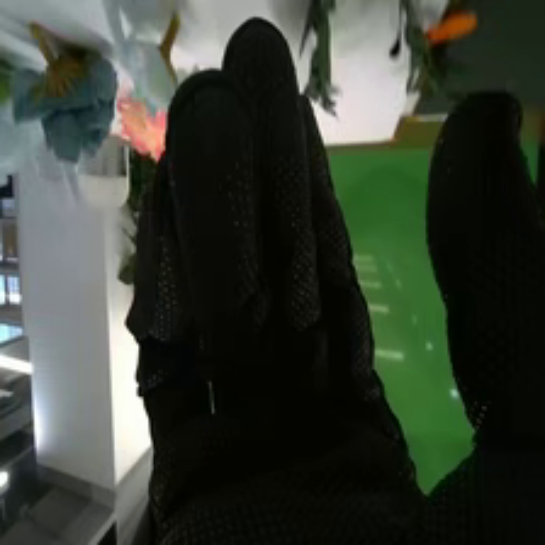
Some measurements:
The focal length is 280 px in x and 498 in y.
> What's the 3D distance the spot at pixel (35, 244) to the spot at pixel (125, 344)?
Options: 0.69 metres | 2.25 metres | 1.52 metres | 1.03 metres
1.03 metres
> Pick the nearer of the spot at pixel (436, 429) and the spot at pixel (35, 244).
Options: the spot at pixel (35, 244) | the spot at pixel (436, 429)
the spot at pixel (436, 429)
> Tell me the distance from the viewpoint to the spot at pixel (125, 344).
Options: 5.87 metres | 2.89 metres
2.89 metres
> In this picture, how far from the camera is the spot at pixel (49, 519)?
Options: 4.37 metres | 2.78 metres
2.78 metres
> depth from camera for the spot at pixel (402, 259)
Options: 2.03 metres | 1.18 metres
1.18 metres
> Identify the one closer to the camera: the spot at pixel (424, 312) or the spot at pixel (57, 517).
Options: the spot at pixel (424, 312) | the spot at pixel (57, 517)
the spot at pixel (424, 312)
